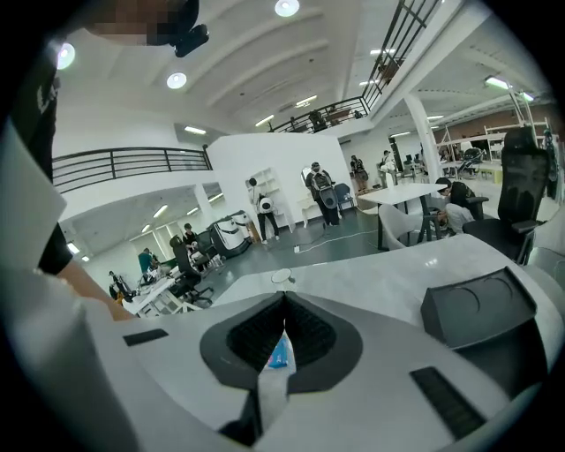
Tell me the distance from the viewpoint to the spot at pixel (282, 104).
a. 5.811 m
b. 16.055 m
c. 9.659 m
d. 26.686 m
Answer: a.
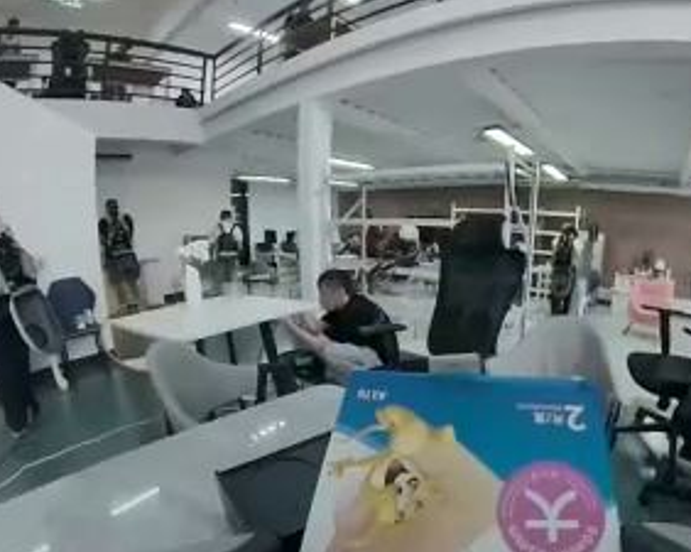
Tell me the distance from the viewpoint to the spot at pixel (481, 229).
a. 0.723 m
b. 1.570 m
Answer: b.
